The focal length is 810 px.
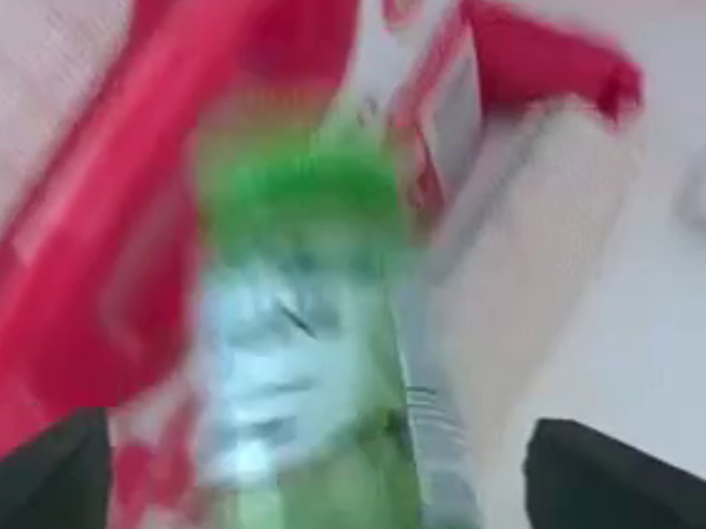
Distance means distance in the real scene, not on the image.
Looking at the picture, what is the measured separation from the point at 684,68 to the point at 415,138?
136 mm

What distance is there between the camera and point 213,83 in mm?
220

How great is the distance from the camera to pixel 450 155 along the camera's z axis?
342 millimetres

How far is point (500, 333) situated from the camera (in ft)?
1.125

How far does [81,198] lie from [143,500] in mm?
92

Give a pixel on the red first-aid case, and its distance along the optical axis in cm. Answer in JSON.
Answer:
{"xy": [163, 223], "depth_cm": 21.5}

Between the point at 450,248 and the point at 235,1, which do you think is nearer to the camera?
the point at 235,1

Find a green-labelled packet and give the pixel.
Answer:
[318,435]

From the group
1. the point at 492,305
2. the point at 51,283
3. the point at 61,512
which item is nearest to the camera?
the point at 61,512

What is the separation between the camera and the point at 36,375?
20.2cm

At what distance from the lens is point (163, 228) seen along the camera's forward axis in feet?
0.706

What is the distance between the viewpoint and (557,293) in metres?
0.349

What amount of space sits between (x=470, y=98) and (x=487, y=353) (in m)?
0.104

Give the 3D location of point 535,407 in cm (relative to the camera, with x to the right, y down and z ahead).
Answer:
(7.2, 5.8, 33.5)

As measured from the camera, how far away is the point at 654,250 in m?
0.348

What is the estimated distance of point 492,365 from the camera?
342 mm

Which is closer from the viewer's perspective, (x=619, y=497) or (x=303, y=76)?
(x=619, y=497)

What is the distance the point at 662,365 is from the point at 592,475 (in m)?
0.258

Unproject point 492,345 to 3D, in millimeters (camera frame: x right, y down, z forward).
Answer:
(56, 34, 342)
